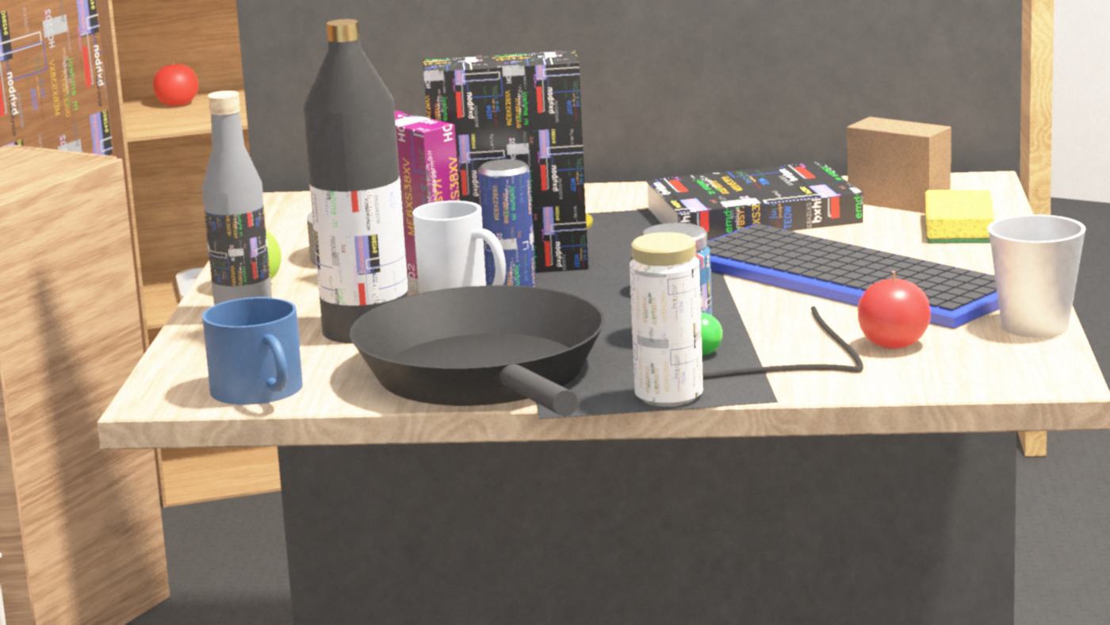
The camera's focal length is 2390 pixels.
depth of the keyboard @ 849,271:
2.43 meters.
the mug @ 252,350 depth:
2.18 meters.
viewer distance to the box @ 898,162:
2.67 meters.
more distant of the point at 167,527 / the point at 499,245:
The point at 167,527.
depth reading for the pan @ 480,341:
2.32 meters.
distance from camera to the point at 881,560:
3.04 meters.
